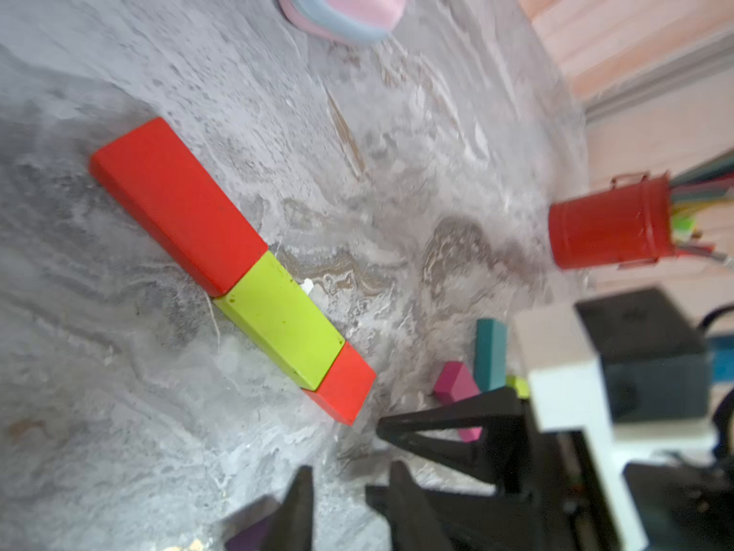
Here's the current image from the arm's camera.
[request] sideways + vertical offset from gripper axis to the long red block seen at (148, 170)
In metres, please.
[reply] left: 0.072 and up: 0.073
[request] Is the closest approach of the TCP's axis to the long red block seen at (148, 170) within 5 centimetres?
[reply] No
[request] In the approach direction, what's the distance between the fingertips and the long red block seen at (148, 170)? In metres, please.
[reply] 0.058
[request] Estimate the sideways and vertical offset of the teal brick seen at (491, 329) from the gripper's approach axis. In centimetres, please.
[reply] right: 12.0 and down: 6.1
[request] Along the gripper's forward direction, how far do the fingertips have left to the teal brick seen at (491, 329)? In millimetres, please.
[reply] 168
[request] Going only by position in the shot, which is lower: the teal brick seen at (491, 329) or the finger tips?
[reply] The finger tips
